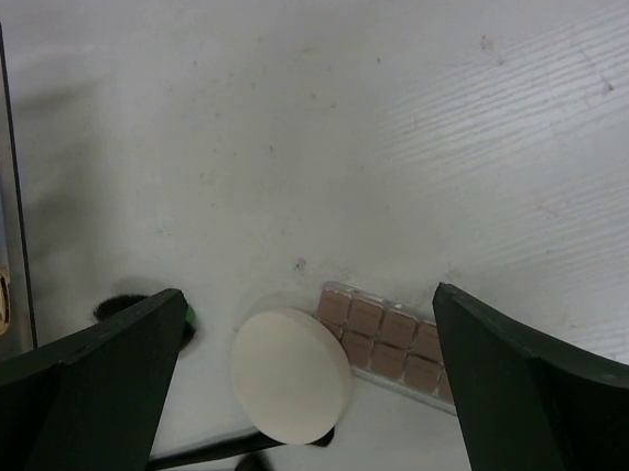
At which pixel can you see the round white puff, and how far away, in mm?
[292,376], 275 mm

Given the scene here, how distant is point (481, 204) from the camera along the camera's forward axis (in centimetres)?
24.5

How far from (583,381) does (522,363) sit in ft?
0.06

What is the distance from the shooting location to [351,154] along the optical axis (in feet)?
0.89

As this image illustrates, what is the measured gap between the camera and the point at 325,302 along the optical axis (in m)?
0.28

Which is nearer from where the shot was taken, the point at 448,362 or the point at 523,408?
the point at 523,408

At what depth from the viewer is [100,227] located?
35.2 cm

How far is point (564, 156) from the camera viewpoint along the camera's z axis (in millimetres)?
228

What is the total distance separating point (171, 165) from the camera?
0.32 metres

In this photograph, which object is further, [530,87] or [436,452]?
[436,452]

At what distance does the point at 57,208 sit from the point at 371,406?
29.9 centimetres

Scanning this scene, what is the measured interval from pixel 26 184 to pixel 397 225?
1.059 ft

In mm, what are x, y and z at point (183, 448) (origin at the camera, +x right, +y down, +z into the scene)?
(-103, 167, 338)

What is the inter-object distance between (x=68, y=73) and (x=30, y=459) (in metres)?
0.36

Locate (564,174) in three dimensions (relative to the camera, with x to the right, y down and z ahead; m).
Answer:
(0.134, -0.033, 0.228)

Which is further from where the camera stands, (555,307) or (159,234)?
(159,234)

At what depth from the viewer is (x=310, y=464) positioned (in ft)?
0.98

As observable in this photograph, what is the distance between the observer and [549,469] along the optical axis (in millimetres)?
73
